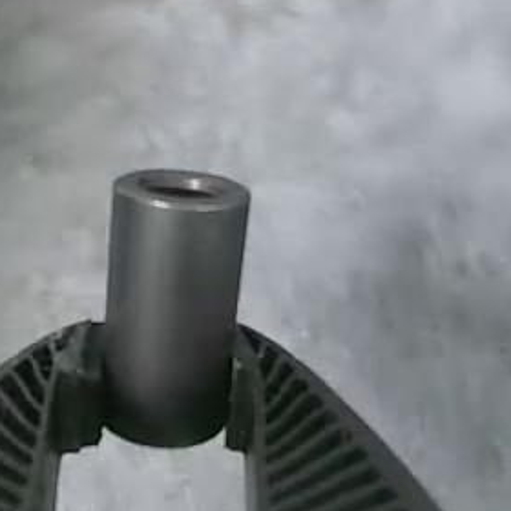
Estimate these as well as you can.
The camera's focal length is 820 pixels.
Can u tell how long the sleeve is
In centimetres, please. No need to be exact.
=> Roughly 4 cm
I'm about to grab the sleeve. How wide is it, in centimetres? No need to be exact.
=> Roughly 2 cm
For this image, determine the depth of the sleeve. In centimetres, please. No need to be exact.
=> Roughly 12 cm
